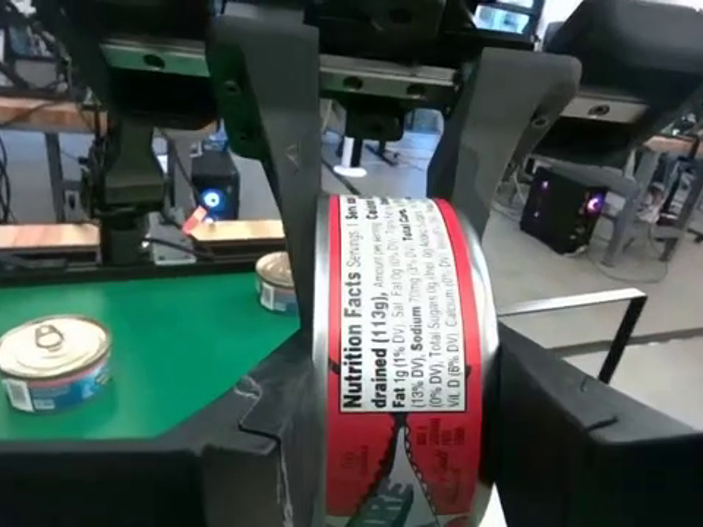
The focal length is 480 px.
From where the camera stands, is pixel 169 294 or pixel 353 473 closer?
pixel 353 473

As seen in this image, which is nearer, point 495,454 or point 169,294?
point 495,454

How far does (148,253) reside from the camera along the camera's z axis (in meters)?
0.616

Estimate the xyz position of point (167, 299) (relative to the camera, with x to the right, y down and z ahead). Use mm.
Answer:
(-216, 42, 566)

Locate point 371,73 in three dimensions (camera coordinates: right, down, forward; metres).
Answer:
(0.006, -0.057, 0.143)

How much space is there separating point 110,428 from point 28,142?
9.137 ft

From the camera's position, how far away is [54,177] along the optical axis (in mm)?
2585

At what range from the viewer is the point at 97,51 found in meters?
0.140

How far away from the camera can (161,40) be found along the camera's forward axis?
0.465ft

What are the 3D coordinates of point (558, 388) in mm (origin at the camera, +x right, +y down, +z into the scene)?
(31, 19, 71)

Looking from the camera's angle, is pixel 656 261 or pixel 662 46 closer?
pixel 662 46

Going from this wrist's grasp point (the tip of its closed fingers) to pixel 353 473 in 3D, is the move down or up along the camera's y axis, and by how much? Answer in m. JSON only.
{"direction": "down", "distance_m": 0.018}

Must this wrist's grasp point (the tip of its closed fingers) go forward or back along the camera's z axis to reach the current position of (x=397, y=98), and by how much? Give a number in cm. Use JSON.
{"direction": "forward", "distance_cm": 5.3}

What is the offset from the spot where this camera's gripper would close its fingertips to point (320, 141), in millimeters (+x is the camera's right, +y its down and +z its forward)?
(-21, -49, 14)

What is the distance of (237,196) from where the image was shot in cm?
228.7

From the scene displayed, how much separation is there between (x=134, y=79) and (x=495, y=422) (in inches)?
6.16

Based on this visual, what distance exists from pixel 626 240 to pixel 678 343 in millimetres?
1018

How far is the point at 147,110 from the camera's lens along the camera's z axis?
0.535 ft

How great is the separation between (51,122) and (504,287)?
2.209 m

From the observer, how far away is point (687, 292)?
2.904 m

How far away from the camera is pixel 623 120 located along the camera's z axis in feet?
0.512

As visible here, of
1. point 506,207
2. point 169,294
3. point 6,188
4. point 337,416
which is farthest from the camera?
point 506,207

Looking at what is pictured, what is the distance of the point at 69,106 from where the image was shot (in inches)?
55.61

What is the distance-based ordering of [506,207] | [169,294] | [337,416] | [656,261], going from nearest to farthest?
[337,416] < [169,294] < [656,261] < [506,207]

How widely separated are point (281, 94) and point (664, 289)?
341.5cm

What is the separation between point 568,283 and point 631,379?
35.13 inches

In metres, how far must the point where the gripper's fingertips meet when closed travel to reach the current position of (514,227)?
3.711
